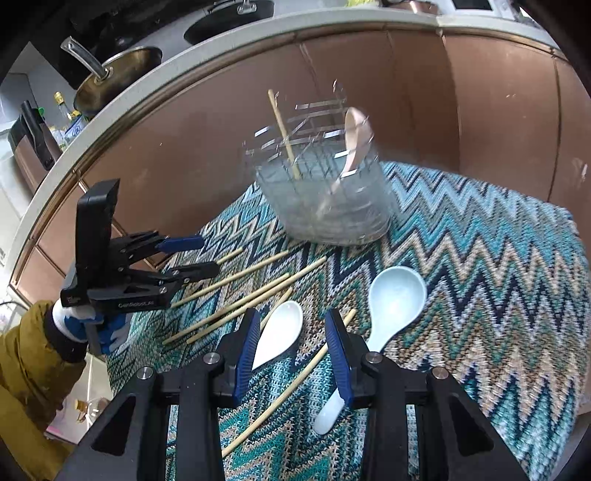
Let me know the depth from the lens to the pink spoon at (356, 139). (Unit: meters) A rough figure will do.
Roughly 0.17 m.
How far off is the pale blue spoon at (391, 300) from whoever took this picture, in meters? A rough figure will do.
Approximately 0.18 m.
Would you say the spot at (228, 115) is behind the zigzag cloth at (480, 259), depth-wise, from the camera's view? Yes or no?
yes
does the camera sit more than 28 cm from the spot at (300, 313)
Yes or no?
no
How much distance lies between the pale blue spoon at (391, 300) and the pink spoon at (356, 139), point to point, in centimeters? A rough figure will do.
roughly 14 cm
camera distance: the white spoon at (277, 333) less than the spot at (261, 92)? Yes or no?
yes
